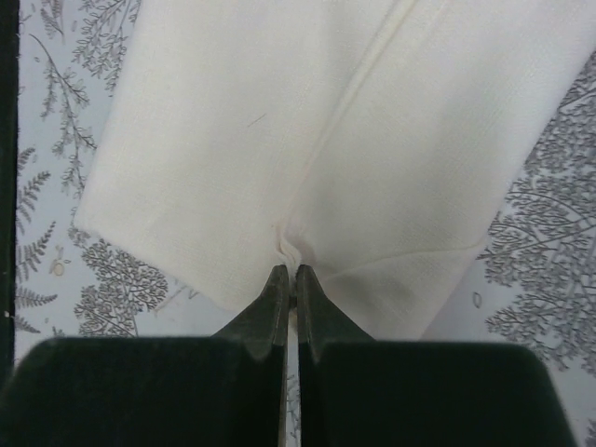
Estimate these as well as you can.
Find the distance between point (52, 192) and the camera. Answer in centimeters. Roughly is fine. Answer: About 21 cm
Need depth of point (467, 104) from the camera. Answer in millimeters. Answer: About 131 mm
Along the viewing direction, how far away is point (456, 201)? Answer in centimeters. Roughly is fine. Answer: About 13 cm
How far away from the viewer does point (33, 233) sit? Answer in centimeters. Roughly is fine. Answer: About 22 cm
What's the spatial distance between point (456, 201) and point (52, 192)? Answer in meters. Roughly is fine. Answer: About 0.22 m
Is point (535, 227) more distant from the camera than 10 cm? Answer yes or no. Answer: Yes
